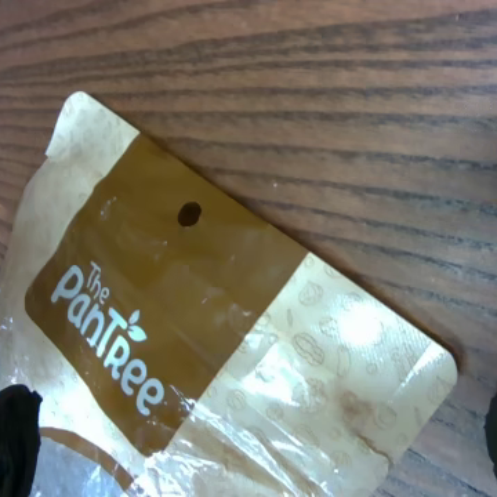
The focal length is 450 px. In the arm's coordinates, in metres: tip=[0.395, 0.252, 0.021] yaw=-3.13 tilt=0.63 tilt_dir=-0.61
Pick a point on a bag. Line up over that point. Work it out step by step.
Bag: at (209, 332)
Going straight down, the gripper lands at: (316, 378)
Gap right in the image ≈ -0.031 m
Gap up in the image ≈ 0.008 m
Image right, in the arm's axes = (cos(yaw), sin(yaw)) = (cos(-3.13), sin(-3.13)) = (-1.000, -0.012)
Image up, in the arm's axes = (-sin(yaw), cos(yaw)) = (0.012, -1.000)
Move = gap right × image right + gap up × image up = -0.031 × (-1.000, -0.012) + 0.008 × (0.012, -1.000) = (0.031, -0.008) m
New position = tip + move = (0.395, 0.252) + (0.031, -0.008) = (0.426, 0.244) m
Length of the move = √(0.031² + (-0.008)²) = 0.032 m
Lined up already (within 0.02 m)? 0.032 ≥ 0.02, so no
